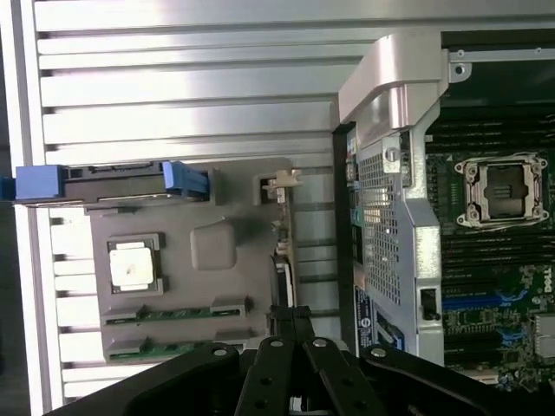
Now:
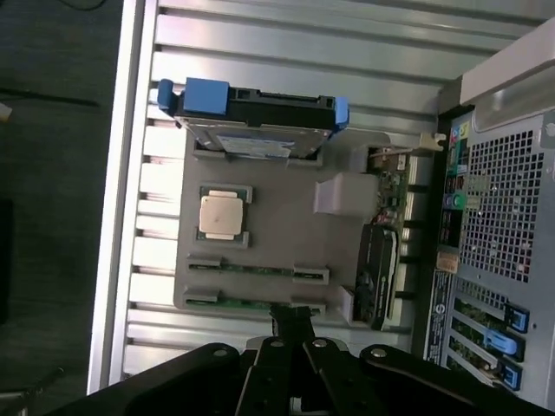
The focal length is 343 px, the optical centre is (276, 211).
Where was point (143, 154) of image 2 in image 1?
[50, 217]
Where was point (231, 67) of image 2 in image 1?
[123, 115]
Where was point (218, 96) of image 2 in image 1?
[47, 181]
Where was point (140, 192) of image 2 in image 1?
[53, 255]
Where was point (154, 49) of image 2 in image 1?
[44, 113]
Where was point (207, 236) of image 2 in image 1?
[122, 288]
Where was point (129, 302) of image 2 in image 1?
[62, 362]
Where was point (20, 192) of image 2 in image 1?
out of view
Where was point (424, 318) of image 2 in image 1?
[351, 334]
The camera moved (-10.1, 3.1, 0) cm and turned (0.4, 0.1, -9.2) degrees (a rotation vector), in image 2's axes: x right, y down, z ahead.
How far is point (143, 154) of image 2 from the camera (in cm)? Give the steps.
Same point in image 1: (50, 217)
Lens distortion: small
Corrected for the turn = (50, 217) rotated by (-0.4, -0.1, 9.2) degrees = (51, 183)
Disparity in x = 51 - 143 = -92 px
Pixels from centre = 51 - 276 = -225 px
Depth = (focal length * move right - pixels from centre * move ahead) / disparity = (343 * (-10.1) - (-225) * 0) / (-92) = (-3464.3 - 0) / (-92) = -3464.3 / (-92) = 37.7 cm
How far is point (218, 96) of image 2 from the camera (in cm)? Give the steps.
Same point in image 1: (47, 181)
Lens distortion: small
Corrected for the turn = (47, 181) rotated by (-0.4, -0.1, 9.2) degrees = (54, 147)
Disparity in x = 54 - 218 = -164 px
Pixels from centre = 54 - 276 = -222 px
Depth = (focal length * move right - pixels from centre * move ahead) / disparity = (343 * (-10.1) - (-222) * 0) / (-164) = (-3464.3 - 0) / (-164) = -3464.3 / (-164) = 21.1 cm
